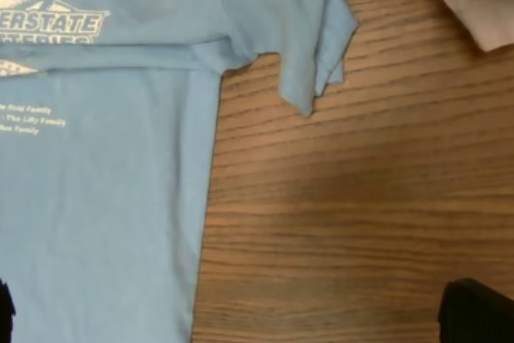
[request] If the gripper were to line up with the T-shirt at x=20, y=48, would it shift left or right?
[reply] left
[request] What's the approach-axis offset to the T-shirt at x=20, y=48 from the fingertips?
[reply] approx. 28.4 centimeters
